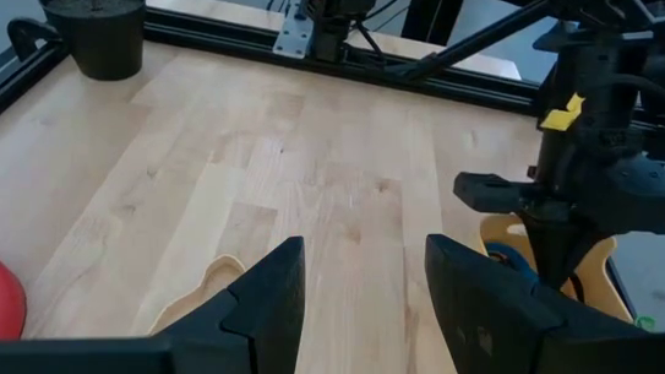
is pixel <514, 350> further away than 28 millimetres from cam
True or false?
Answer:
True.
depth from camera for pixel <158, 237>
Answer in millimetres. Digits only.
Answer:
386
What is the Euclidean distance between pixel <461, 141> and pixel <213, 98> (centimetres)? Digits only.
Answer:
35.3
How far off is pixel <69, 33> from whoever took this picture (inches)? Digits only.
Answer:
18.2
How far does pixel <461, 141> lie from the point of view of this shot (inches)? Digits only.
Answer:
22.4
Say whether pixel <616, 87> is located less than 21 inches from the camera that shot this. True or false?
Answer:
True.
